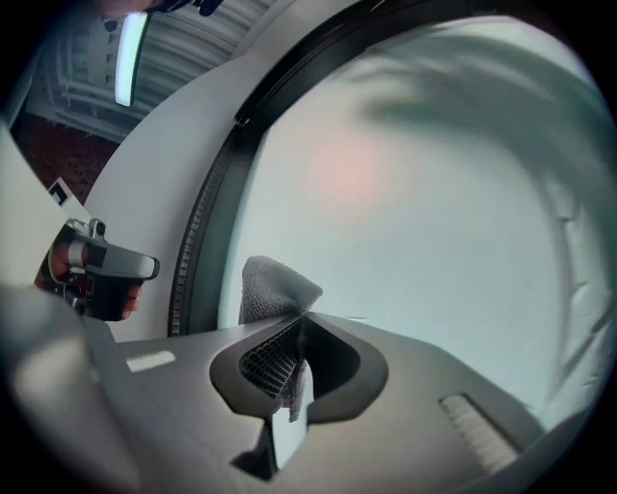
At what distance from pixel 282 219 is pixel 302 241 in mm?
50

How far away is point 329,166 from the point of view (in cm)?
14.4

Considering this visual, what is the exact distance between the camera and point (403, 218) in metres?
0.083

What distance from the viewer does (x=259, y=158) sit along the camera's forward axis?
32.8 cm

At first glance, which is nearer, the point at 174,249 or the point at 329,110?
the point at 329,110

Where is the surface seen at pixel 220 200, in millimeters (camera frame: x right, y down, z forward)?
(-192, -98, 285)

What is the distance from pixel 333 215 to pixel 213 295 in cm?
26.3

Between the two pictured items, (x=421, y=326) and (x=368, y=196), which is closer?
(x=421, y=326)

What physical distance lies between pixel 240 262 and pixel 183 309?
138 mm

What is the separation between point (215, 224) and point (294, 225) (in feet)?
0.692

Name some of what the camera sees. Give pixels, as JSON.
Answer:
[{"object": "cloth", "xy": [273, 289]}]

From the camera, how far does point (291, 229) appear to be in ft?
0.519

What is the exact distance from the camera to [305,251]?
0.135 meters

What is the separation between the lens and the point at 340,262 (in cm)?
10.7

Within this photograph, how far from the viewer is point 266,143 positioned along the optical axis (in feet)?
1.109

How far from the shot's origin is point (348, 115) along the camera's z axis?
146 millimetres

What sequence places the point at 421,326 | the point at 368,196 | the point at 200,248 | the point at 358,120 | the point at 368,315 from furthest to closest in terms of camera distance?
the point at 200,248
the point at 358,120
the point at 368,196
the point at 368,315
the point at 421,326

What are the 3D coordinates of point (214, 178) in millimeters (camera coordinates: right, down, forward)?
(-210, -151, 279)
